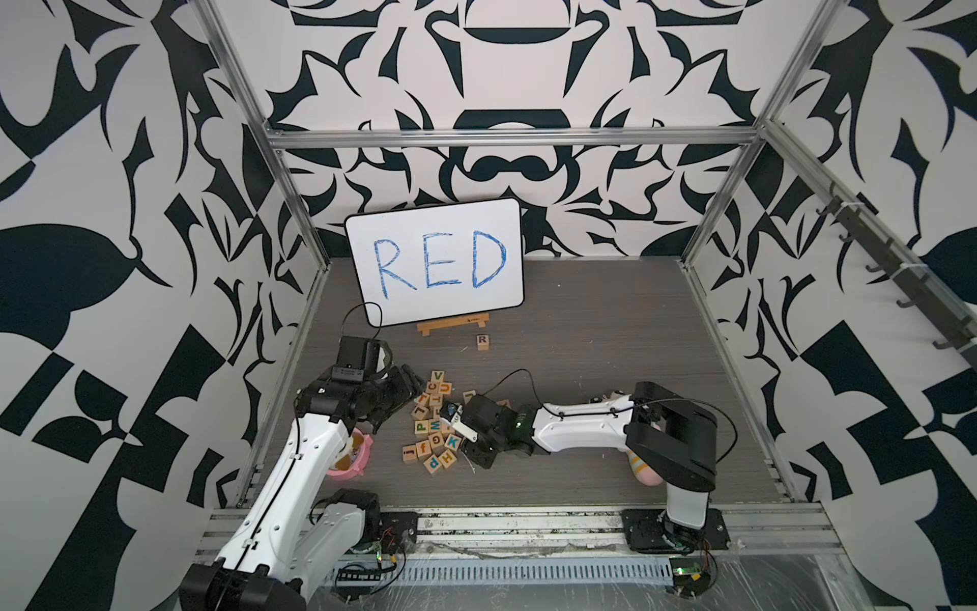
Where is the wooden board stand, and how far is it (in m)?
(425, 327), 1.015 m
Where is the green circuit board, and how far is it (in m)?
(685, 572), 0.723 m
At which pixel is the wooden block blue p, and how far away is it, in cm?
(432, 464), 81.6 cm
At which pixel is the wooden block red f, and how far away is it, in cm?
(423, 448), 83.6 cm
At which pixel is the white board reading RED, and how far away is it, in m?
(426, 264), 0.953 m
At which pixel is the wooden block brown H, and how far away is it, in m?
(447, 459), 0.819 m
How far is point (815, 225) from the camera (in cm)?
79.9
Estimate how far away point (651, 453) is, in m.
0.462
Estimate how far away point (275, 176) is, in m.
1.004
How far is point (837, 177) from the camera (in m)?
0.748
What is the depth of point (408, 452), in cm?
83.0
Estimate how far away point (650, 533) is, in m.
0.750
